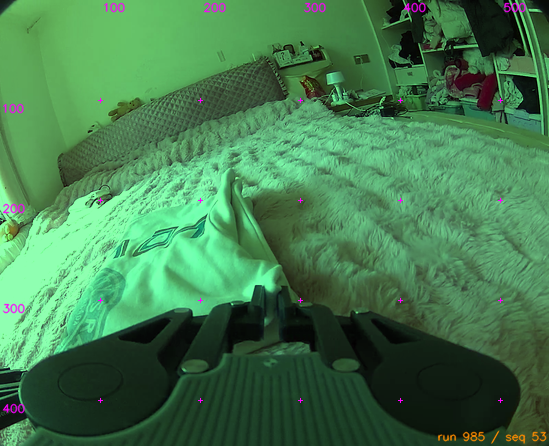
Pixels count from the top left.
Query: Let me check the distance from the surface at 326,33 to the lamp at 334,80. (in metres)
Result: Approximately 1.10 m.
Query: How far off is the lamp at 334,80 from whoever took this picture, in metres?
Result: Approximately 1.27 m.
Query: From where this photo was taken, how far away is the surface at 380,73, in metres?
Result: Approximately 2.04 m.
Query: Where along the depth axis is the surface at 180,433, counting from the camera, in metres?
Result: Approximately 0.04 m.
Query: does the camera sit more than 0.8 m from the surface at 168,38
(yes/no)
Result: Yes.
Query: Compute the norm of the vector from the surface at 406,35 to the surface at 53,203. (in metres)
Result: Approximately 3.27 m.
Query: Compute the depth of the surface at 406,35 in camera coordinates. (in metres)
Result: Approximately 1.66 m.
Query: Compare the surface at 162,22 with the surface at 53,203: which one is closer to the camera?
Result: The surface at 53,203.
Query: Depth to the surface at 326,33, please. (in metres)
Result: Approximately 1.81 m.
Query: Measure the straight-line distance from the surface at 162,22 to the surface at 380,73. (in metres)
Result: Approximately 2.11 m.
